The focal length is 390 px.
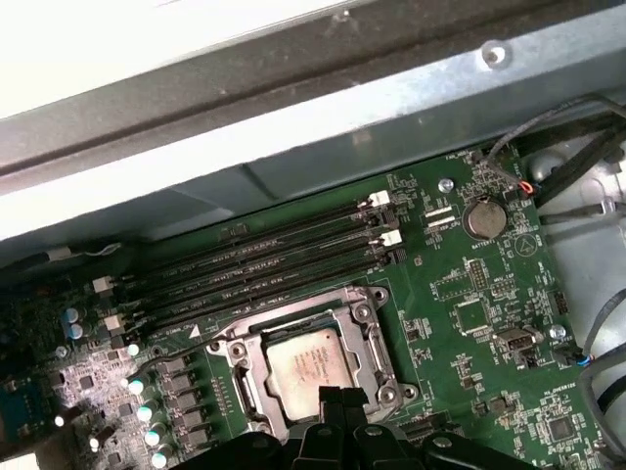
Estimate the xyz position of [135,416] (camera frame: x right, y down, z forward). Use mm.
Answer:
(-98, 98, 212)

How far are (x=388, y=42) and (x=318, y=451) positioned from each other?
92mm

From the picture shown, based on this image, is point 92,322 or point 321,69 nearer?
point 321,69

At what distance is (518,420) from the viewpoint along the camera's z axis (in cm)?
21.1

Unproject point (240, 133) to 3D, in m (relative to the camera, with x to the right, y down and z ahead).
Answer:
(-0.012, -0.017, 0.063)

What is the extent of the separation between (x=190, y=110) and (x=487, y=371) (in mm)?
210

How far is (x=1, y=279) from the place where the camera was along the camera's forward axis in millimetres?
173

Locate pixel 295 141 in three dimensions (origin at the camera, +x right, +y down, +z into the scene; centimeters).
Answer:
(-0.3, -1.6, 6.4)

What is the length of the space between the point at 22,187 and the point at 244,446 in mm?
78

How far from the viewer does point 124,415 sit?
21.1 cm

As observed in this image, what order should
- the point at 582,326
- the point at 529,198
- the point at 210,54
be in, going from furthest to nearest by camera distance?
1. the point at 582,326
2. the point at 529,198
3. the point at 210,54

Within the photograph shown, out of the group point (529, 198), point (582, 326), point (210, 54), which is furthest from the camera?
point (582, 326)

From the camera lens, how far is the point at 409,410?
211mm

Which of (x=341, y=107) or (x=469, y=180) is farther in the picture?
(x=469, y=180)

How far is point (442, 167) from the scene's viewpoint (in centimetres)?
21.1

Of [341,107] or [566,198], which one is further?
[566,198]

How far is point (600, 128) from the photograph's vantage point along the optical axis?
222 mm

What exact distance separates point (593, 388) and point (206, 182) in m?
0.24

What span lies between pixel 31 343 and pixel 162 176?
0.21 meters

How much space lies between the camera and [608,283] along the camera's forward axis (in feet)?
0.73

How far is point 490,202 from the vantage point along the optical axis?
205mm

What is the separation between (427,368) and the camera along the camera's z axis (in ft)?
0.69

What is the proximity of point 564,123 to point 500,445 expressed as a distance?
0.19 m
